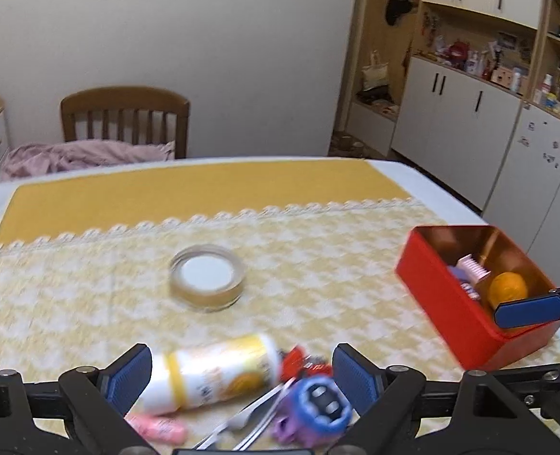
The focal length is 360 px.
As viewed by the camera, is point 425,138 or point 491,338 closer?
point 491,338

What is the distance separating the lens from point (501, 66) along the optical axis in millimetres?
1945

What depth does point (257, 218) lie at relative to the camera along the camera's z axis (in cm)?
48.8

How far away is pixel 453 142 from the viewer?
2.233 metres

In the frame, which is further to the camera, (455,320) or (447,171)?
(447,171)

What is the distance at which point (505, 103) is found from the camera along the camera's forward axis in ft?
5.923

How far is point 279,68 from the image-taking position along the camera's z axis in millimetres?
1273

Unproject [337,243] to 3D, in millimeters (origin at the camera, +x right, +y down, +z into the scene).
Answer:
(76, 21, 470)

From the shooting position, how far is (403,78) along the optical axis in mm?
2858

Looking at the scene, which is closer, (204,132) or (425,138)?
(204,132)

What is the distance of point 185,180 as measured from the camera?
1.820 ft

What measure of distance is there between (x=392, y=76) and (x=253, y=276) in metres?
3.158

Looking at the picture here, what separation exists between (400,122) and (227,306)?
269.6 cm

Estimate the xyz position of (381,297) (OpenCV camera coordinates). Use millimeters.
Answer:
(117, 78, 393)

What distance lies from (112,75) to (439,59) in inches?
93.27

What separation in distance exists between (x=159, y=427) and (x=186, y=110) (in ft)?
3.088

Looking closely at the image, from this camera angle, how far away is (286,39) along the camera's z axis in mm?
1220

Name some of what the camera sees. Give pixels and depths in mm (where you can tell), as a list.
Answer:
- wooden chair (125, 119): 1076 mm
- yellow checked tablecloth (78, 290): 325 mm
- blue-and-purple toy (318, 407): 219 mm
- pink tube (157, 426): 212 mm
- white-and-yellow bottle (217, 378): 233 mm
- shallow glass dish (206, 277)
